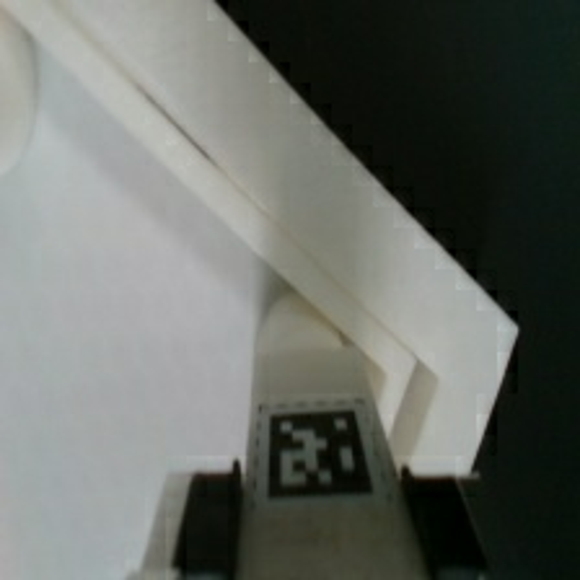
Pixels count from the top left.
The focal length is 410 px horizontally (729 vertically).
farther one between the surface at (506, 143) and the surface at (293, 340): The surface at (506, 143)
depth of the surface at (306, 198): 11.6 centimetres
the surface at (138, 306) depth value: 14.1 centimetres
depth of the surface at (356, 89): 14.0 centimetres
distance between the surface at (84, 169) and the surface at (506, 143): 14.6 centimetres
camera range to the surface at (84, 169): 13.3 centimetres
